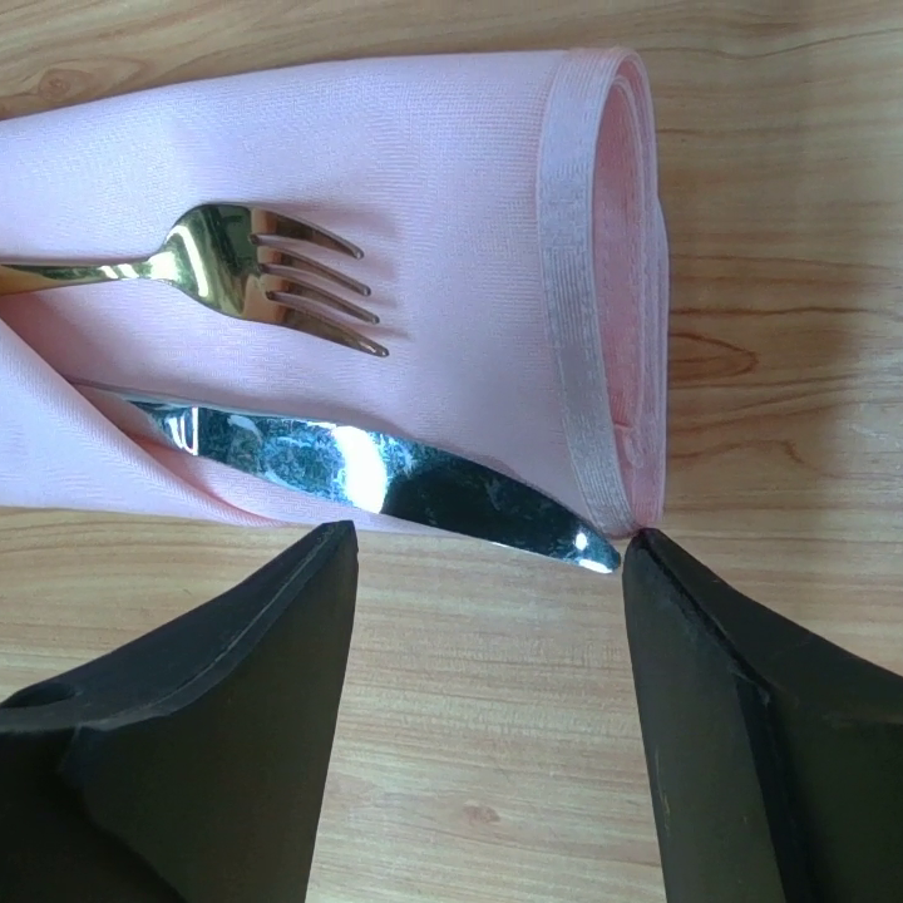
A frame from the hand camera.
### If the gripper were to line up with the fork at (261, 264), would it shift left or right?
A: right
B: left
B

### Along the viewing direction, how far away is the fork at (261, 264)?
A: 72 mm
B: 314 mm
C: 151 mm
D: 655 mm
C

